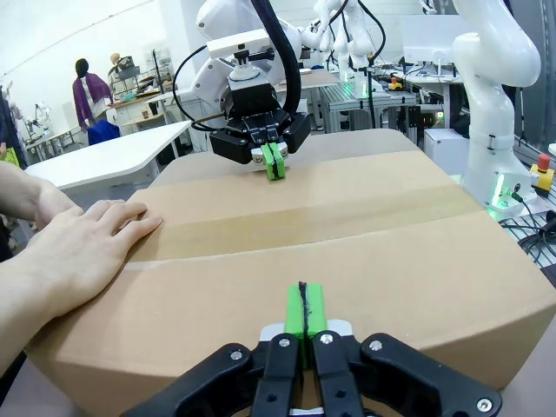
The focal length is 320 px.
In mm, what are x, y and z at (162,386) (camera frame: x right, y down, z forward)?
(-60, 92, 141)

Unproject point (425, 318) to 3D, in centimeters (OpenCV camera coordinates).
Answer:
(7.9, 5.6, 14.6)

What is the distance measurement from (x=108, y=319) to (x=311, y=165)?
0.843 ft

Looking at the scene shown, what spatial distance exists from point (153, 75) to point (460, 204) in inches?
202.60

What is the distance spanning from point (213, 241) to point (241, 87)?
22.4cm

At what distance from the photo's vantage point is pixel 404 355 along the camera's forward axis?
86 millimetres

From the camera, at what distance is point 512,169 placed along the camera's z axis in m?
0.57

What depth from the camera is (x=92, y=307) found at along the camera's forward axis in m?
0.19

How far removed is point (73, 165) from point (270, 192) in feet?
4.02

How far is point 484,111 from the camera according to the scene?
539 millimetres

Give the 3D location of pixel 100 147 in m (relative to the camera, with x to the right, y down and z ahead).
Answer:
(-0.854, -0.312, 1.348)

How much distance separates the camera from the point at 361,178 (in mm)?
300

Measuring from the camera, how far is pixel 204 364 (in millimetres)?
92

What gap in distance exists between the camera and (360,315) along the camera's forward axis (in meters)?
0.16

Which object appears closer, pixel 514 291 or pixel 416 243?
pixel 514 291

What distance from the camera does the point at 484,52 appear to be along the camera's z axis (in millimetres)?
464

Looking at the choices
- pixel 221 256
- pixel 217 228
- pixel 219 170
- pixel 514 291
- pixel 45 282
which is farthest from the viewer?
pixel 219 170

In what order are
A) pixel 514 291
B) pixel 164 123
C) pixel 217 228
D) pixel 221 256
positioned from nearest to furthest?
1. pixel 514 291
2. pixel 221 256
3. pixel 217 228
4. pixel 164 123

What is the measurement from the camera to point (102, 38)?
4014mm

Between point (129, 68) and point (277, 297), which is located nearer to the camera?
point (277, 297)

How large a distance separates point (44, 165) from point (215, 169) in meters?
1.31

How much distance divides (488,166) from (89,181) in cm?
112.3
